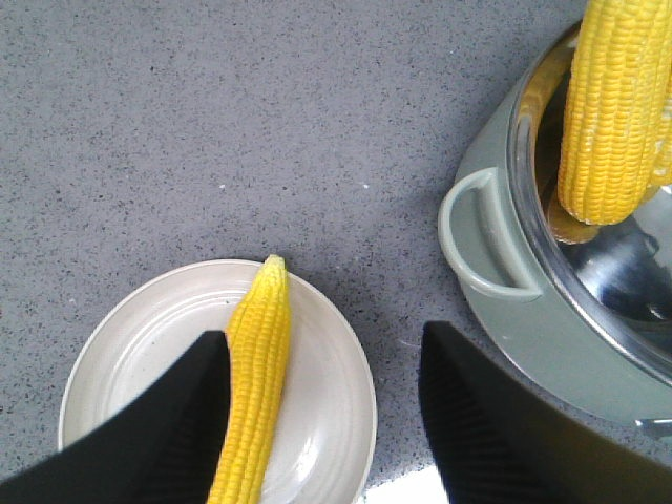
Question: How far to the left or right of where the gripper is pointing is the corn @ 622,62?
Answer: Right 15.3 centimetres.

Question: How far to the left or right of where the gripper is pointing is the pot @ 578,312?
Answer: Right 12.2 centimetres.

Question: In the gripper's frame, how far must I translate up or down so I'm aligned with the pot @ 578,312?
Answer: Down 5.4 centimetres.

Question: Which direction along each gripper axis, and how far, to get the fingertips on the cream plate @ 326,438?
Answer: Right 0.4 centimetres, down 18.3 centimetres, forward 16.9 centimetres.

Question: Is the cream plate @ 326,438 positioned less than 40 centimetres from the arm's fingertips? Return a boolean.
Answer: True

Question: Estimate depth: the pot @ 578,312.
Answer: 24.6 centimetres.

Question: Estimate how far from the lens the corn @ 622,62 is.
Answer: 26.3 centimetres.

